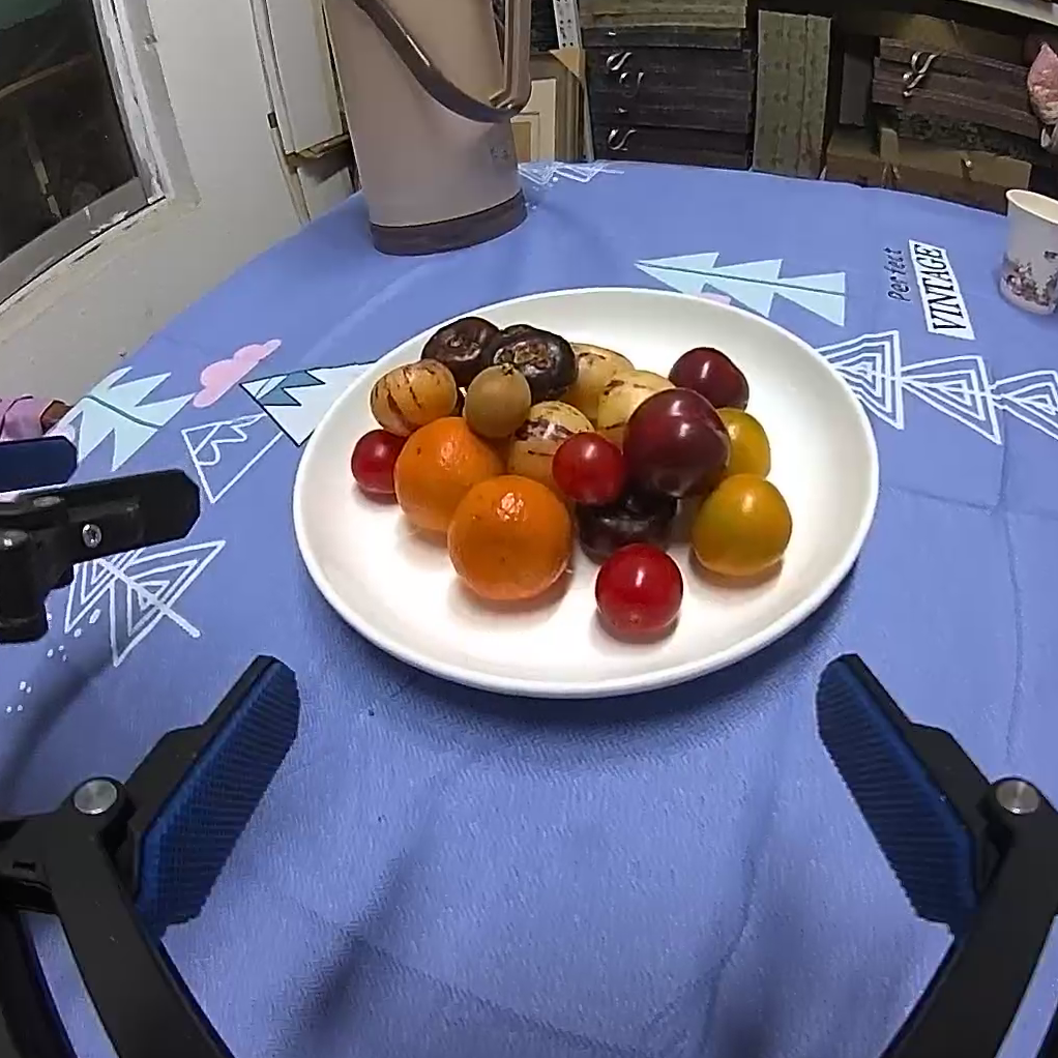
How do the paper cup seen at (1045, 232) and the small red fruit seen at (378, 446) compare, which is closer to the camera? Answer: the small red fruit
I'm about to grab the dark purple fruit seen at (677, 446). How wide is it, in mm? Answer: 38 millimetres
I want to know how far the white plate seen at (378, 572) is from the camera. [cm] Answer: 26.0 centimetres
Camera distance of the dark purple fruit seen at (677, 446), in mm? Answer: 223 millimetres
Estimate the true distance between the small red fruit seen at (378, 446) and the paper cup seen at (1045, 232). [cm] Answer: 48.0 centimetres
